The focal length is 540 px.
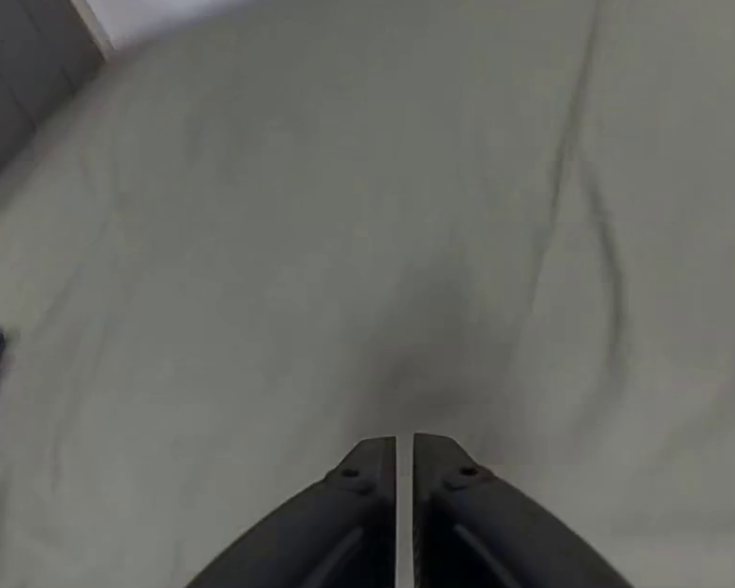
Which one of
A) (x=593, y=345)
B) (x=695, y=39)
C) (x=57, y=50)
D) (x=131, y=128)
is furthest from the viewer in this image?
(x=57, y=50)

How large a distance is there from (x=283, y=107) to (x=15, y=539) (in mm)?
549

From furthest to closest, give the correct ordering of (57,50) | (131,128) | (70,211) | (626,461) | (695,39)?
1. (57,50)
2. (131,128)
3. (70,211)
4. (695,39)
5. (626,461)

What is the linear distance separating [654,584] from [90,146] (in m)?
0.932

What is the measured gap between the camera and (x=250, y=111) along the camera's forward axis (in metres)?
0.659

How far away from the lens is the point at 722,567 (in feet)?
0.697

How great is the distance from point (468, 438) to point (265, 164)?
38.1 centimetres

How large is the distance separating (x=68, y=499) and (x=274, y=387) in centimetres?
19.9

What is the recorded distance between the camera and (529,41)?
0.544 metres

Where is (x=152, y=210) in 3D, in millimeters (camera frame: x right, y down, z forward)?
(-253, -93, 594)

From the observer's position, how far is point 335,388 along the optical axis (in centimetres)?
36.2

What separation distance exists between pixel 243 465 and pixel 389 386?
0.112 metres

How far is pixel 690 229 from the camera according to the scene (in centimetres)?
33.2

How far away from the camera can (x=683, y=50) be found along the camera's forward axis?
0.448m

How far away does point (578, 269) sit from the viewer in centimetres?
34.9

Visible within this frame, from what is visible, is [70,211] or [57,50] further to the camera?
[57,50]

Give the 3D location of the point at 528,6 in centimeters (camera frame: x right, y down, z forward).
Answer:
(20.6, -36.5, 59.8)

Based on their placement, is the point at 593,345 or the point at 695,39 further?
the point at 695,39

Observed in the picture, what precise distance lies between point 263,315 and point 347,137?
0.727 ft

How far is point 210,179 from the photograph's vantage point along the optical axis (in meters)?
0.585

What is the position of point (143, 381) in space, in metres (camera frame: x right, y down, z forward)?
(-0.187, 0.077, 0.425)

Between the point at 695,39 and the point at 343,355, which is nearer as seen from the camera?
the point at 343,355

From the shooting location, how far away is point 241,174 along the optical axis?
570 mm
